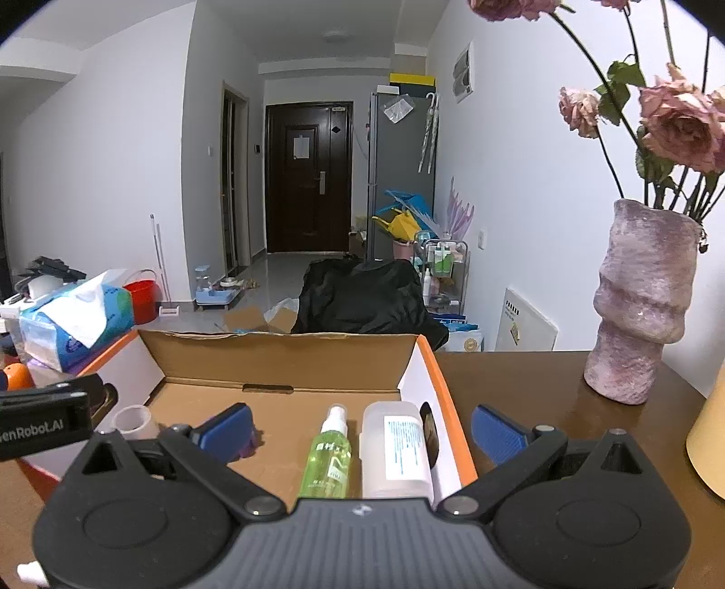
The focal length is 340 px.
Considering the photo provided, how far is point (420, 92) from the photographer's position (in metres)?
2.36

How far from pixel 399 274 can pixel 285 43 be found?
3.54 m

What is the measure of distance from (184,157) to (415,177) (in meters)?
1.90

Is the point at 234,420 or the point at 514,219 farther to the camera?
the point at 514,219

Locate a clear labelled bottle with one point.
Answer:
[395, 448]

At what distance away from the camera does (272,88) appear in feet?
11.72

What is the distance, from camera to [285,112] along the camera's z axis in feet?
12.37

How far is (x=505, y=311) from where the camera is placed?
4.322 ft

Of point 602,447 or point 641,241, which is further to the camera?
point 641,241

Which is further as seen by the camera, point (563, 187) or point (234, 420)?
point (563, 187)

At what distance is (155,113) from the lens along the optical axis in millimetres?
1862

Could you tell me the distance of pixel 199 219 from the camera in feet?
8.37

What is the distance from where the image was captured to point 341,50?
3.11m

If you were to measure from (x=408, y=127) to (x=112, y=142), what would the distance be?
252.7cm

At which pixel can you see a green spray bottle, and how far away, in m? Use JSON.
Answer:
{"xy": [326, 458], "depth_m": 0.234}

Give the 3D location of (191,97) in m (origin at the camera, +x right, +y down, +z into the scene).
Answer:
(-1.383, -1.848, 1.984)

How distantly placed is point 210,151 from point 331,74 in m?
2.20

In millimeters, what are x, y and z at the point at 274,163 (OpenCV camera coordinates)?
(-1206, -2205, 4067)

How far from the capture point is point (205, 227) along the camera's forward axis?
2707mm
